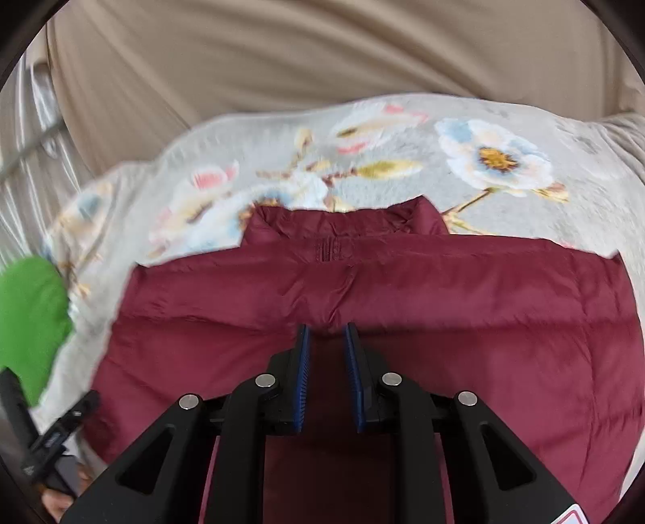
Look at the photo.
> Which one is more in the foreground, the surface at x=204, y=116 or the surface at x=173, y=361? Reply in plain English.
The surface at x=204, y=116 and the surface at x=173, y=361 differ in depth, and the closer of them is the surface at x=173, y=361.
> Which one is more in the foreground, the surface at x=424, y=402 or the surface at x=271, y=121? Reply in plain English.
The surface at x=424, y=402 and the surface at x=271, y=121 differ in depth, and the closer of them is the surface at x=424, y=402.
> Which one is more in the foreground, the surface at x=237, y=401 or the surface at x=446, y=151? Reply in plain English.
The surface at x=237, y=401 and the surface at x=446, y=151 differ in depth, and the closer of them is the surface at x=237, y=401.
> From where this photo was taken, how far away is the surface at x=511, y=296? Give it in millimeters. A rough figure will do. Reply in plain English.
The surface at x=511, y=296 has a depth from the camera of 104 mm.
> What distance is there between the surface at x=511, y=296 and the surface at x=271, y=121? Give it in millimeters. A rough figure will do. Reply in plain English.
The surface at x=511, y=296 and the surface at x=271, y=121 are 512 mm apart.
